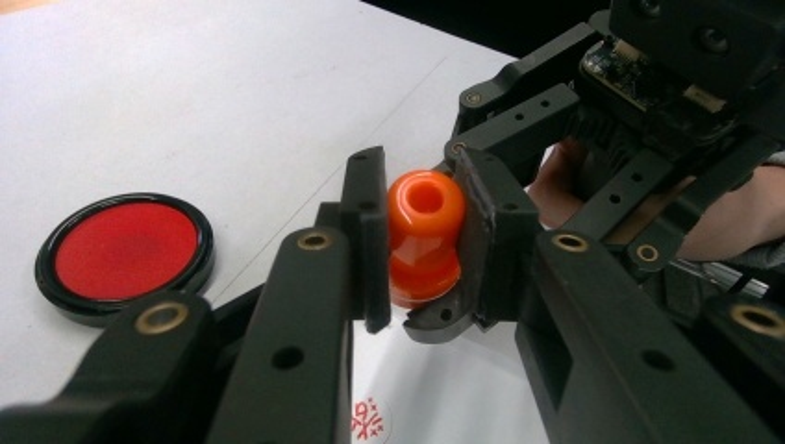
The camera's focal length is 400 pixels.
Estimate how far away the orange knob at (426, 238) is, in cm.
10.9
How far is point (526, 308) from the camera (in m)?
0.08
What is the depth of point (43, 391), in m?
0.15
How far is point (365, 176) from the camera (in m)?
0.10
